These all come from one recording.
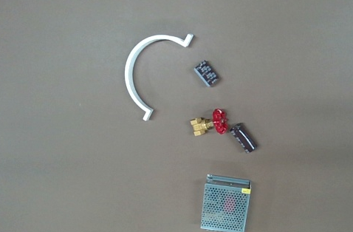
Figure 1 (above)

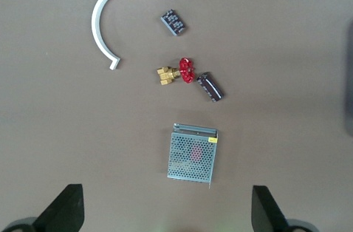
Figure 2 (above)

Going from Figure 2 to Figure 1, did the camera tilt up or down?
up
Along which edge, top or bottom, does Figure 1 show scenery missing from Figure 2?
top
